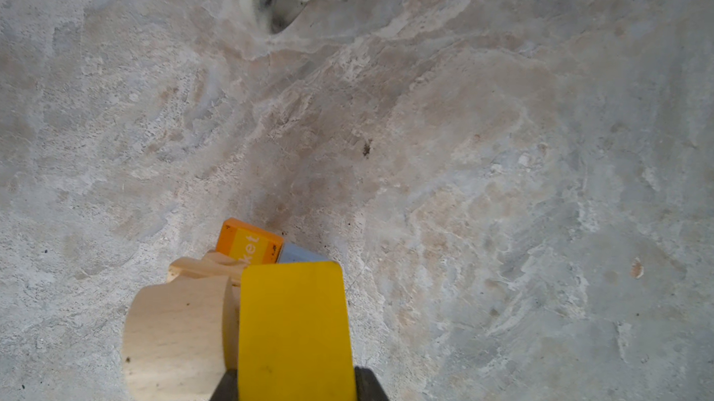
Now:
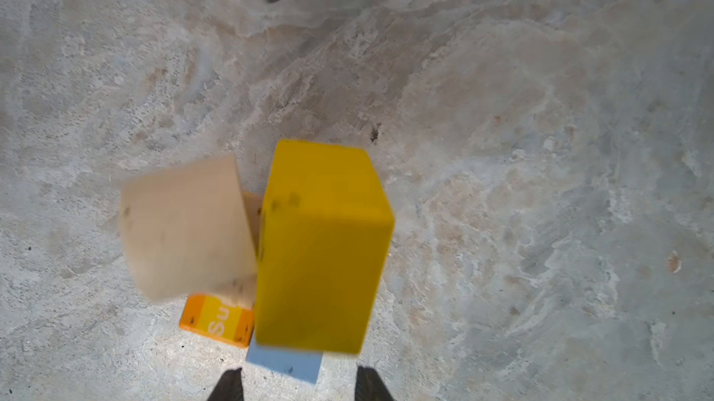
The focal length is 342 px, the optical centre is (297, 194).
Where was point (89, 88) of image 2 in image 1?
[106, 104]
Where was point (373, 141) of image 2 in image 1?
[365, 155]
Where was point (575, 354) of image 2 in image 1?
[550, 353]
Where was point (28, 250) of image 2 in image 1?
[44, 253]
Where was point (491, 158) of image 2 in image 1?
[472, 172]
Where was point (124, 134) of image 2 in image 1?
[137, 147]
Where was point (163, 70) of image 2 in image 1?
[175, 88]
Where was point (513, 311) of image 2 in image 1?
[493, 312]
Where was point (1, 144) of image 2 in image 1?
[22, 154]
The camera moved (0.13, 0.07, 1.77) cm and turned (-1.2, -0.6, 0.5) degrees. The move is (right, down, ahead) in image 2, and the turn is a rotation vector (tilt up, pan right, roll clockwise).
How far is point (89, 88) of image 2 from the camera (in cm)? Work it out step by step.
Same point in image 1: (106, 104)
Lens distortion: small
Without the rotation = (106, 104) rotated by (1.2, 0.6, -0.5) degrees = (109, 99)
Parallax in x = 109 - 89 = 20 px
Pixels from centre = 109 - 297 = -188 px
Depth = (focal length * move right - pixels from centre * move ahead) / parallax = (342 * 0.13 - (-188) * 1.77) / 20 = (44.46 - (-332.76)) / 20 = 377.22 / 20 = 18.9 cm
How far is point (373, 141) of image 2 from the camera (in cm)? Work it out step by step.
Same point in image 1: (365, 155)
Lens distortion: small
Without the rotation = (365, 155) rotated by (1.2, 0.6, -0.5) degrees = (369, 147)
Parallax in y = 147 - 141 = 6 px, too small to triangulate
Depth: about 19.0 cm
